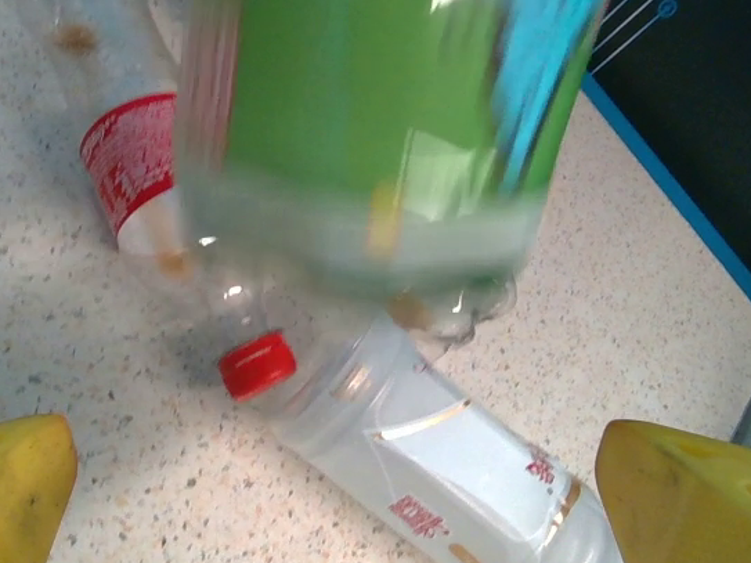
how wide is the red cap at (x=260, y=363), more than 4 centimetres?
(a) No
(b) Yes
a
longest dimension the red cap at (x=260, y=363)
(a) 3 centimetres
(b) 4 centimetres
a
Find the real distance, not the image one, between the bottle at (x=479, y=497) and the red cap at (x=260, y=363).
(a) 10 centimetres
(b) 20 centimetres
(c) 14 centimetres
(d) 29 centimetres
a
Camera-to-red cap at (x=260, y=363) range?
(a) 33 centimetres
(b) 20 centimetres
b
